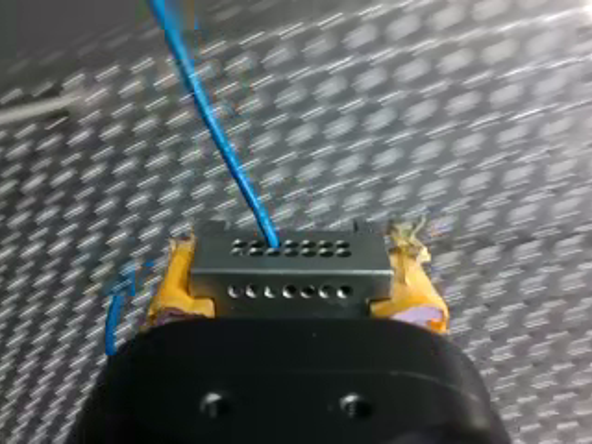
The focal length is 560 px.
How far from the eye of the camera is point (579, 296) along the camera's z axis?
30.7cm

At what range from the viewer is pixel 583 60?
0.27 metres

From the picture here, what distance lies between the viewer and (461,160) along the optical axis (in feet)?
0.96

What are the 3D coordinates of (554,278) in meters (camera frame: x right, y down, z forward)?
(0.141, 0.031, 0.305)

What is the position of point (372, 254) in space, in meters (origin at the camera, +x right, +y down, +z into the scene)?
(0.018, 0.008, 0.134)

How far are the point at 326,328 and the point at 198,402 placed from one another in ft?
0.08

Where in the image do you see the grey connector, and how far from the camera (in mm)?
(287, 248), 135 mm

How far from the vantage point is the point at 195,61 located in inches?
11.70

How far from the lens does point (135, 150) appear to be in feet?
1.05

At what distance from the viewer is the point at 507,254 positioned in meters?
0.30

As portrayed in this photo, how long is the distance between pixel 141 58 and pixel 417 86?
0.479 ft

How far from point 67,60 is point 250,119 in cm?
10.5

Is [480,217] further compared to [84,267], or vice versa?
[84,267]

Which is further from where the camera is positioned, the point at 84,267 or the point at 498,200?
the point at 84,267

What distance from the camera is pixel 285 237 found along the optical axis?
0.14 metres

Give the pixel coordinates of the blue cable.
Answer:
[213,119]

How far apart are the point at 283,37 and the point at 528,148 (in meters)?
0.14

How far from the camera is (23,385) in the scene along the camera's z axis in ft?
1.29

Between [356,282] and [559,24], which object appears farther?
[559,24]
